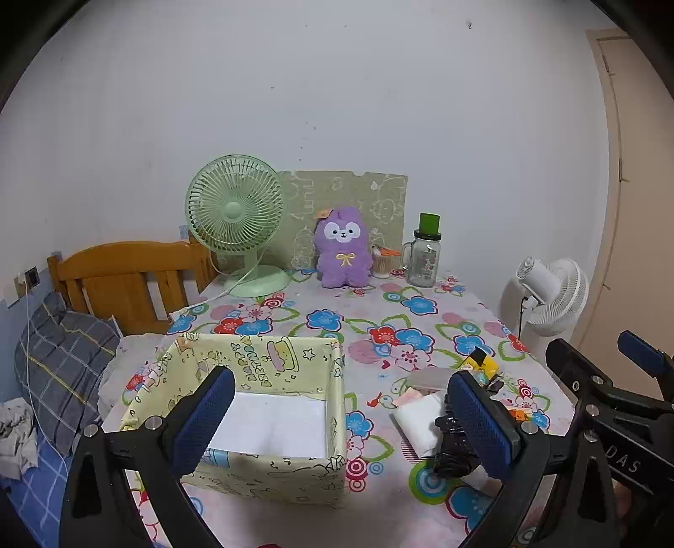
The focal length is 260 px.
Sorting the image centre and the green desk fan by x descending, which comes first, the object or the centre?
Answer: the centre
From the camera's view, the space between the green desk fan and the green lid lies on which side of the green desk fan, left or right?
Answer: right
